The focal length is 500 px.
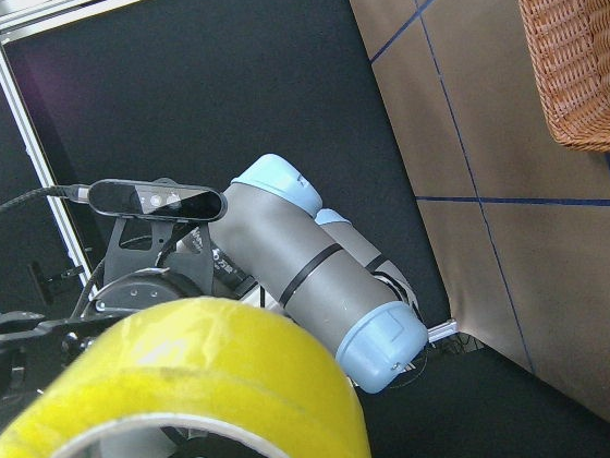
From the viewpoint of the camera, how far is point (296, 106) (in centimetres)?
141.1

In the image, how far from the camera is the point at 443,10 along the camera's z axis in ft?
2.981

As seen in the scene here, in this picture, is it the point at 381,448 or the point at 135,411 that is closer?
the point at 135,411

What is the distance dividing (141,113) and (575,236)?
1.099 m

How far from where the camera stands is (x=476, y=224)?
3.615 feet

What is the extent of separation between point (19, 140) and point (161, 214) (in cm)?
117.9

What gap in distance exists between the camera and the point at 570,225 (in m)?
0.773

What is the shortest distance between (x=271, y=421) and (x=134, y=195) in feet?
0.884

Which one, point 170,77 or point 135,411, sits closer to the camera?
point 135,411

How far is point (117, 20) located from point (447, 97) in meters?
0.898

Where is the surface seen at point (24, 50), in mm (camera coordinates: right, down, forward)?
(-737, -468, 1322)

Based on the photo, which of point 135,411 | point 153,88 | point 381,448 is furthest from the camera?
point 153,88

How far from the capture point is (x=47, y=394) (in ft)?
0.358

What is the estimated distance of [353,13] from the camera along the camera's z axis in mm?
1395

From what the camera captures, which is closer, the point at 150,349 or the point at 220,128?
the point at 150,349

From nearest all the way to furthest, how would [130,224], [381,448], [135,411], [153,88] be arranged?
[135,411] < [130,224] < [381,448] < [153,88]

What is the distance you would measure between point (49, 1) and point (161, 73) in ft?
1.046

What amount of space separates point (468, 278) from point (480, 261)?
0.413 ft

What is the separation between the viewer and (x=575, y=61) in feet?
1.951

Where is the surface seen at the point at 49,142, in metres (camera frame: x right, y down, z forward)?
(-0.687, -0.233, 1.355)

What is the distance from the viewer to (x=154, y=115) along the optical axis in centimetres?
137.6

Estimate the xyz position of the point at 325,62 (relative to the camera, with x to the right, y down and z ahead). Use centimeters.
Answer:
(5.6, -46.4, 140.7)

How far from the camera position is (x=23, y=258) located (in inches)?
52.28
